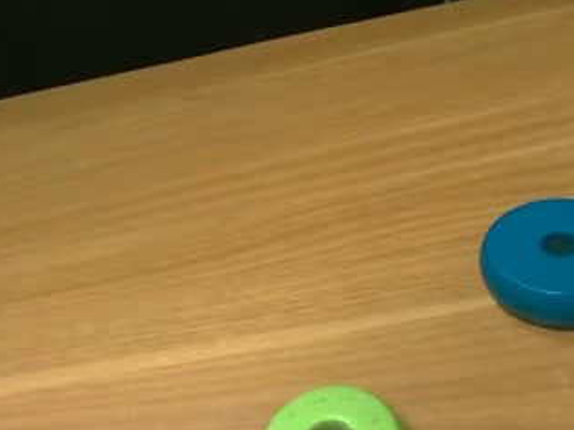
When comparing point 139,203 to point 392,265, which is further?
point 139,203

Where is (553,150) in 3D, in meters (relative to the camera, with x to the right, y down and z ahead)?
(0.144, -0.035, 0.384)

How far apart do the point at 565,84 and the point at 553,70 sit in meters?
0.023

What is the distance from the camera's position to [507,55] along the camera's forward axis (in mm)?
485

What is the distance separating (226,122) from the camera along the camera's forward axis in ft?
1.622

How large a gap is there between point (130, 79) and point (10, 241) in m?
0.214

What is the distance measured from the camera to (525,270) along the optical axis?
0.950 feet

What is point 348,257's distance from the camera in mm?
350

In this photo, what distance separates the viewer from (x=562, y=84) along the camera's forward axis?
437 mm

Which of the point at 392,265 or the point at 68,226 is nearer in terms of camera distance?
the point at 392,265

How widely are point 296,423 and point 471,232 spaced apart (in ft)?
0.459

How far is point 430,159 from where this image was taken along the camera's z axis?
1.324 feet

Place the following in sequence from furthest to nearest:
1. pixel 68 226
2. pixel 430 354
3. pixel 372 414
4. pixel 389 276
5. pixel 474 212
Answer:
pixel 68 226
pixel 474 212
pixel 389 276
pixel 430 354
pixel 372 414

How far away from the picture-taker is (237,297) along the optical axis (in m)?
0.346

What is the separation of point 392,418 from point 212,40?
1.752 ft

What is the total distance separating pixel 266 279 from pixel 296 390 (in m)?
0.071

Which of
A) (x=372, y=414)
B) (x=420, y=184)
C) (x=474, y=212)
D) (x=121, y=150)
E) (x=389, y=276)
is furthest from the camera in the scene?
(x=121, y=150)

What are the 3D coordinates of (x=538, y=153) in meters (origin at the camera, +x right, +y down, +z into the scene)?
(0.136, -0.033, 0.384)

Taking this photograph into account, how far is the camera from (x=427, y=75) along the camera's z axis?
1.592 feet

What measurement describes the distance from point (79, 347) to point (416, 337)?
0.157m

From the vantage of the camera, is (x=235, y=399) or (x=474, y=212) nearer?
(x=235, y=399)

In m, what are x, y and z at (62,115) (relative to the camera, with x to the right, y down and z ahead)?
(-0.179, -0.080, 0.566)

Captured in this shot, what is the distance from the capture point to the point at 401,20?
573 mm
